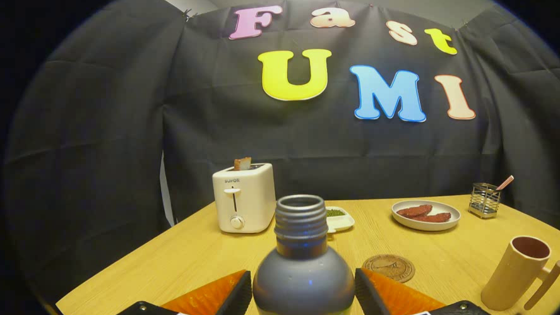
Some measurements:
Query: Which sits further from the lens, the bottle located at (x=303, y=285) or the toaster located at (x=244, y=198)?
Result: As for the toaster located at (x=244, y=198) and the bottle located at (x=303, y=285), the farther away is the toaster.
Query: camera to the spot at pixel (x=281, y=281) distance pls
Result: Relative to the camera, the spot at pixel (x=281, y=281) sits at a depth of 3.5 inches.
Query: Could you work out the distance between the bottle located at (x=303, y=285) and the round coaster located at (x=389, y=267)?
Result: The bottle located at (x=303, y=285) and the round coaster located at (x=389, y=267) sit about 10.9 inches from each other.
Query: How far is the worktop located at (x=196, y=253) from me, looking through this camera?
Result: The photo places the worktop located at (x=196, y=253) at a depth of 14.5 inches.
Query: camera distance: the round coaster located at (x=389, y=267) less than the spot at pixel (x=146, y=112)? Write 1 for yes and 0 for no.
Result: 1
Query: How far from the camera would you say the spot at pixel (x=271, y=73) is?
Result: The distance from the camera to the spot at pixel (x=271, y=73) is 32.3 inches.
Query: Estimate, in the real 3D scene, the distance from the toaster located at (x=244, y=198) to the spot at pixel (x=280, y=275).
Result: A string stretched from the toaster located at (x=244, y=198) to the spot at pixel (x=280, y=275) would measure 14.0 inches.
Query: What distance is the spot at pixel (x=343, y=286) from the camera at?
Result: The spot at pixel (x=343, y=286) is at a depth of 3.5 inches.
